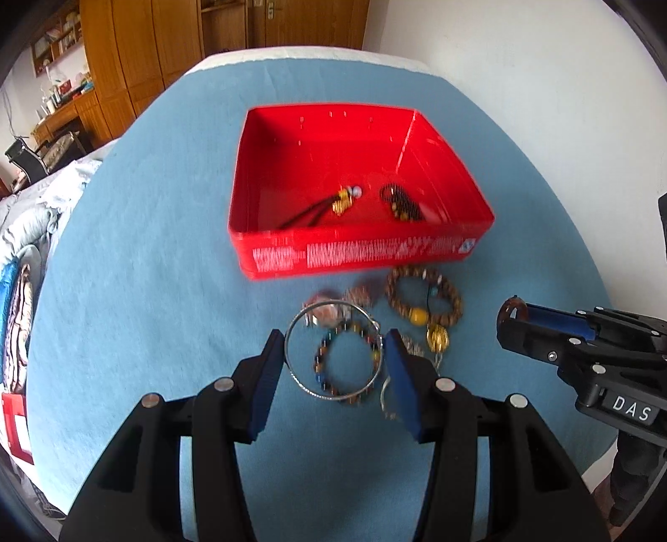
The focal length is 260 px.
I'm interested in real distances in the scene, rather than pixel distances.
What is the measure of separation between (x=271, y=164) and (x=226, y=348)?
23.0 cm

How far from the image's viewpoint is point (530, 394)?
17.6 cm

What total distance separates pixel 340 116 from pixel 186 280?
0.276 metres

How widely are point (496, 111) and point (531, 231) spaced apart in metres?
0.584

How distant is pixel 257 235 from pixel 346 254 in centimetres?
7.3

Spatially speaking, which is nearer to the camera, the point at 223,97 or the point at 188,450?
the point at 188,450

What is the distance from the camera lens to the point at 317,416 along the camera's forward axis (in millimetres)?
165

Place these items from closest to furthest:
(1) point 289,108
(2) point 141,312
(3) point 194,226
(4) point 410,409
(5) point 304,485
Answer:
(4) point 410,409 → (5) point 304,485 → (2) point 141,312 → (3) point 194,226 → (1) point 289,108

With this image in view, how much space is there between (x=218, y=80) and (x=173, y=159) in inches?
15.82

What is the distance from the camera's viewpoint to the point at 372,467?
0.146 metres

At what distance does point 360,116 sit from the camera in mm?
306

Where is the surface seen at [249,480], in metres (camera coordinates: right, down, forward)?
(-0.060, 0.149, 0.132)

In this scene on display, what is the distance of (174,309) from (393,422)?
202 mm

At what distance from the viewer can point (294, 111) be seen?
0.945 feet

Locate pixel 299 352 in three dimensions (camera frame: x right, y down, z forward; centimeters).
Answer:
(-2.6, 6.2, 19.0)

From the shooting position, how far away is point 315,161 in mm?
312

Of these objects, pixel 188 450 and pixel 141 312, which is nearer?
pixel 188 450

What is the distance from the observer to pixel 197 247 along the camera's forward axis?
0.229 m

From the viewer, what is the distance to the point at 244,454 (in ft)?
0.470

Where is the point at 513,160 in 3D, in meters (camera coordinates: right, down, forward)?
(0.381, -0.236, 0.413)

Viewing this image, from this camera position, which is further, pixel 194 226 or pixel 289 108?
pixel 289 108

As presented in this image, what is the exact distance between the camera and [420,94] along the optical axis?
1.747ft

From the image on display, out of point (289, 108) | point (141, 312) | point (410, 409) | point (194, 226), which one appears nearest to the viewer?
point (410, 409)
